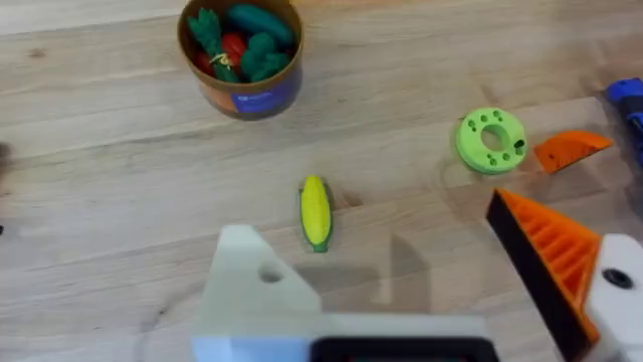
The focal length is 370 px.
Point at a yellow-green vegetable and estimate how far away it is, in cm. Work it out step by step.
Pixel: (313, 210)
Opposite edges: (316, 176), (316, 251)
Apparent size = 251 - 176 = 75 px
Physical size ~ 8.8 cm
Distance from the camera = focal length * physical size / apparent size = 370 * 8.8 / 75 = 43.4 cm
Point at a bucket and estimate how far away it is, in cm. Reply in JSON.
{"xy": [241, 55], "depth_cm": 43.1}
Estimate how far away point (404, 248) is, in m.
0.441
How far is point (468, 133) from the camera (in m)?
0.470
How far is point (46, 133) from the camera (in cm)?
45.6
